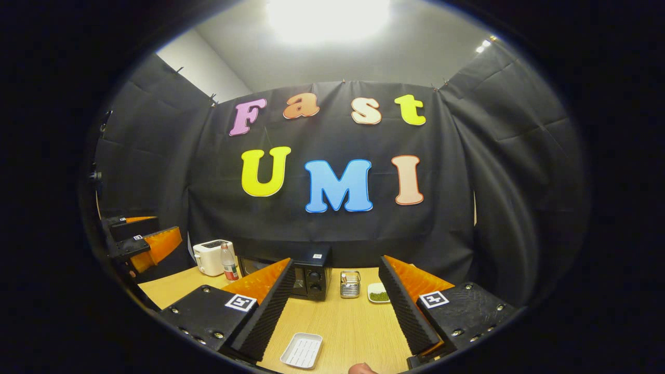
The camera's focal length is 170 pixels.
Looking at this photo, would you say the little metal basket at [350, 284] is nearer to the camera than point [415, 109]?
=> Yep
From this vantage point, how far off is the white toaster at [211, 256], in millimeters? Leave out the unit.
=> 522
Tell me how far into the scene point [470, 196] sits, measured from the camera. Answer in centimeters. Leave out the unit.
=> 71.2
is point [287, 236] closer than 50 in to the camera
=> Yep
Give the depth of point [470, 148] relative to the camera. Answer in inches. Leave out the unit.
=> 27.3
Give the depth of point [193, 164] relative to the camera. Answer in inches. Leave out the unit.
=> 36.8
